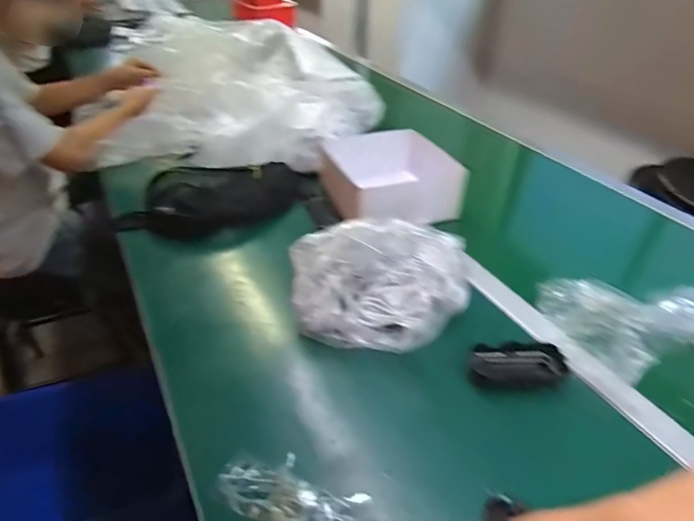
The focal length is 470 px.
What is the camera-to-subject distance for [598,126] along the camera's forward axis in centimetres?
237.3

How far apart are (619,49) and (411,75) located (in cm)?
98.1

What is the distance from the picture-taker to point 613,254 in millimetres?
1872

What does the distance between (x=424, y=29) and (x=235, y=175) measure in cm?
138.9

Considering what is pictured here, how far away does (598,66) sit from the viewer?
2208 millimetres

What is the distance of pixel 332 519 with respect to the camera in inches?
16.98

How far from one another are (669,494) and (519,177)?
2.269m

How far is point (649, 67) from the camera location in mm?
2122

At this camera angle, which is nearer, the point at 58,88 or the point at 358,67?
the point at 58,88

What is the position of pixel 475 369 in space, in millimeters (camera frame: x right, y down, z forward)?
(149, 126, 541)

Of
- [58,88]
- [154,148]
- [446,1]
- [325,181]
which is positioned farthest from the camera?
[446,1]

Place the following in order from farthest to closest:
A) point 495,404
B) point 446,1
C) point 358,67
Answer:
point 446,1 > point 358,67 > point 495,404

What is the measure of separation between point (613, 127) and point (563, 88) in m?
0.325

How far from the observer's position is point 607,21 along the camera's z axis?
6.831 feet

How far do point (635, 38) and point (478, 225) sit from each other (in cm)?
105.6

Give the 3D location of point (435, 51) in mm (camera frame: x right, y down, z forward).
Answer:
(378, -893, 1999)

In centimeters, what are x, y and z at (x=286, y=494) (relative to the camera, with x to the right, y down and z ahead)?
(-5.9, 22.7, 45.5)

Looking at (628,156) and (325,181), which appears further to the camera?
(628,156)

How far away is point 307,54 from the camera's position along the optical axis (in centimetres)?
118.9

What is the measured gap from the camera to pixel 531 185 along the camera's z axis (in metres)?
2.267

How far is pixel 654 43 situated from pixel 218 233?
86.64 inches

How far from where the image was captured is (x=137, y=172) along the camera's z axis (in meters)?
1.012

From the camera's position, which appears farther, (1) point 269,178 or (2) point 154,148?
(2) point 154,148
